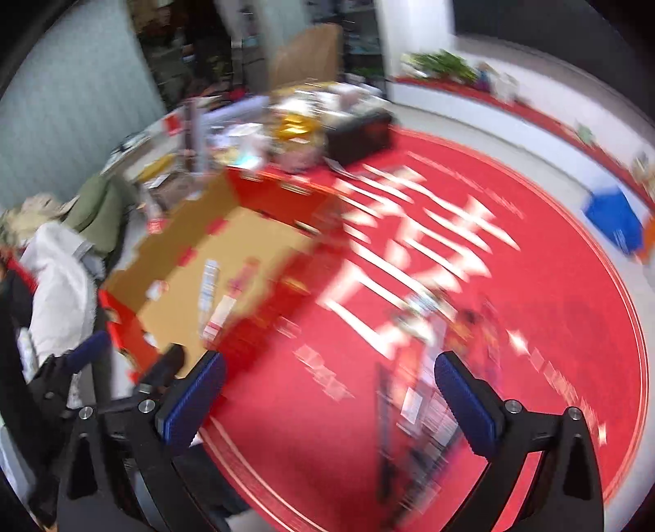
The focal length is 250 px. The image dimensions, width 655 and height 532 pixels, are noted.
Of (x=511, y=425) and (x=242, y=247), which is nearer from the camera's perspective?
(x=511, y=425)

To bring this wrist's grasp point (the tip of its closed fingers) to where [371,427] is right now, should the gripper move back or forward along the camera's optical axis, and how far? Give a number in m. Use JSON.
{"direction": "forward", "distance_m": 0.073}

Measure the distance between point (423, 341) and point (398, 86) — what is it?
2.017m

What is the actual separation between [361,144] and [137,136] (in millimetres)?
1452

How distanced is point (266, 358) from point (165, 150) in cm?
134.1

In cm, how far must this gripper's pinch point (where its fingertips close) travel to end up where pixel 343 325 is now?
14.0

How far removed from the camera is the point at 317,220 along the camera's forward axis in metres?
0.318

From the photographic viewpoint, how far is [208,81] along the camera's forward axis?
101.48 inches

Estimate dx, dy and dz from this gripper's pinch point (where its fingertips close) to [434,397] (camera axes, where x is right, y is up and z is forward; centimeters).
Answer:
(9.4, -7.1, 7.0)

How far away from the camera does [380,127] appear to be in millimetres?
406

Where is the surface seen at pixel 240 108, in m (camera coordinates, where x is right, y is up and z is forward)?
(-0.213, 0.407, 0.471)

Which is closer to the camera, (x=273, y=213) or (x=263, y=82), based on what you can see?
(x=273, y=213)

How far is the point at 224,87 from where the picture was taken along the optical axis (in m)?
2.348

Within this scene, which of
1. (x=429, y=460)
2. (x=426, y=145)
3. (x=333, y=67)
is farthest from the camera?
(x=333, y=67)

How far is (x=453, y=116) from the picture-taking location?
4.303 feet

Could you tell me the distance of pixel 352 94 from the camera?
1.184 ft

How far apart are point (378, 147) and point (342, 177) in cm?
10.4

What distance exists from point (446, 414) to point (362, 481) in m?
0.097

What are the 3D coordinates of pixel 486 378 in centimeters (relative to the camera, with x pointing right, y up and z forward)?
(15.6, -9.9, 20.3)

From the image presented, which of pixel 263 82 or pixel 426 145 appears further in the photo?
pixel 263 82

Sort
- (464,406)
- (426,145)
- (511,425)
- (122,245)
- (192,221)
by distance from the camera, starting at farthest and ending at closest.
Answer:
(122,245) > (426,145) > (192,221) > (464,406) > (511,425)

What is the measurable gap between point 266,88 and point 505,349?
143.09 inches

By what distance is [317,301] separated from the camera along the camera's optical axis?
290 mm

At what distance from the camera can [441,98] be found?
127.6 cm

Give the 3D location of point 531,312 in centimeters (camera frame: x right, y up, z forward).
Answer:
(23.8, -3.9, 22.7)

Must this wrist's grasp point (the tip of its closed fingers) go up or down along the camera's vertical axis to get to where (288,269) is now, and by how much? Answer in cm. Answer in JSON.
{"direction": "up", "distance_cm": 4.6}

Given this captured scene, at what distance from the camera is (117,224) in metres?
1.245
